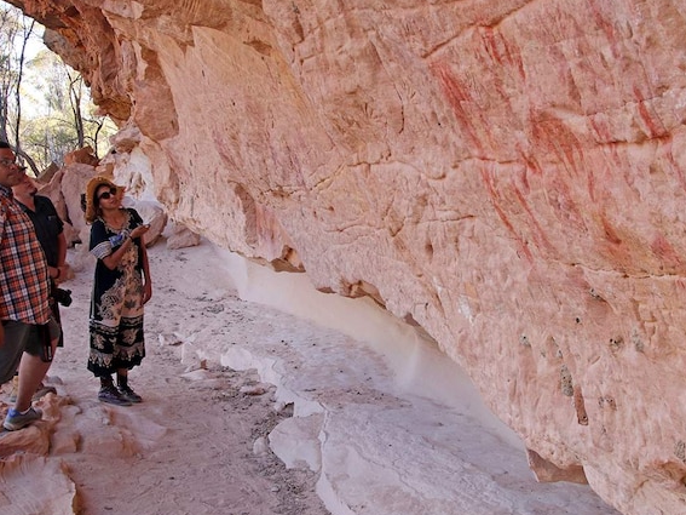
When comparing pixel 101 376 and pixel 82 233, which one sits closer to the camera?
pixel 101 376

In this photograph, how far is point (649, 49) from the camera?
1712mm

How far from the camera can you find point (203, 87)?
5.23 meters

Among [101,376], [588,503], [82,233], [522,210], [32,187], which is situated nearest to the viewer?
[522,210]

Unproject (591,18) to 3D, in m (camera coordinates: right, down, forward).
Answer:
(0.60, -0.57, 1.83)

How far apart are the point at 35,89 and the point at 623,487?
25475 millimetres

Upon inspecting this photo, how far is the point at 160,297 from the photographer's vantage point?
826 centimetres

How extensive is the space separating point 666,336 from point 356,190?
2.02 m

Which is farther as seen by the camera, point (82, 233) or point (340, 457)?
point (82, 233)

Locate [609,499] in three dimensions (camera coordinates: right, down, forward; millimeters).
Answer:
(894, 813, 2543)

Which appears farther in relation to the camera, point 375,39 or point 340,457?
point 340,457

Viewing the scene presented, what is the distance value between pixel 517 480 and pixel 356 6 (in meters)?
2.17

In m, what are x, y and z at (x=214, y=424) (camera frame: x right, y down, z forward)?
(-0.78, 1.01, 4.59)

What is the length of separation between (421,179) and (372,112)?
36cm

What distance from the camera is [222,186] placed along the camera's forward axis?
6.40m

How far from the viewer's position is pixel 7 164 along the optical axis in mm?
3408

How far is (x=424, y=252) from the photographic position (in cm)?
340

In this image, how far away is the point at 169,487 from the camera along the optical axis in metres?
3.70

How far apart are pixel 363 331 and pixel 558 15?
4.36m

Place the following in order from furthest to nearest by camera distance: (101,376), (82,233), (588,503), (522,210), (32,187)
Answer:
(82,233) > (101,376) > (32,187) > (588,503) > (522,210)

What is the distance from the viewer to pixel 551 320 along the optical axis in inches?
105

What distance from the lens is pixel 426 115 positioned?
2.85 metres

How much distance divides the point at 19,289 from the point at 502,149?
2.26 m
